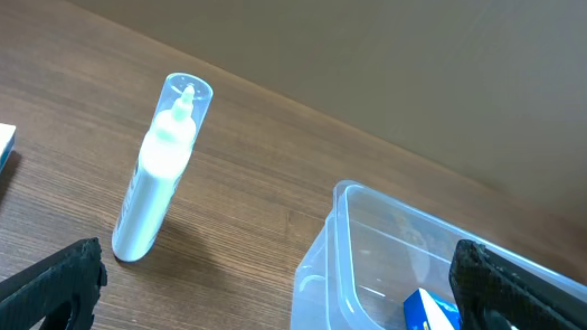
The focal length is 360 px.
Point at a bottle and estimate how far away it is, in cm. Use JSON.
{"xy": [185, 100], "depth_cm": 22.1}
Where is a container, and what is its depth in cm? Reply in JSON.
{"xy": [379, 256], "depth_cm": 31.3}
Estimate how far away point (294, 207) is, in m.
0.39
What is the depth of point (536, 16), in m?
0.53
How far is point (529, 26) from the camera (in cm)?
54.0
